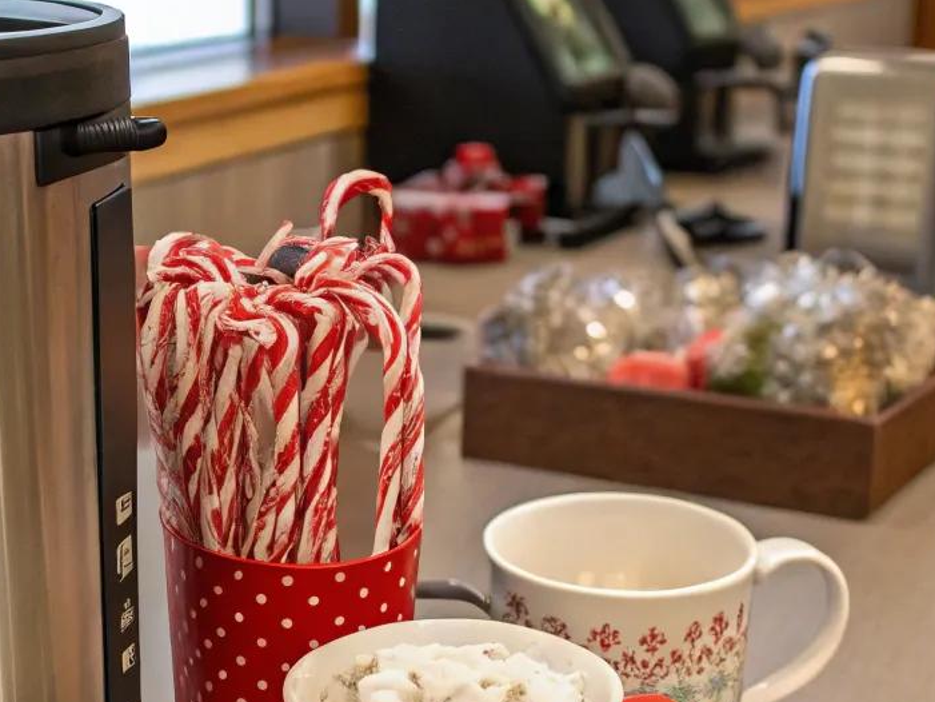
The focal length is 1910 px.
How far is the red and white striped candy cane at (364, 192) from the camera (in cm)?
70.8
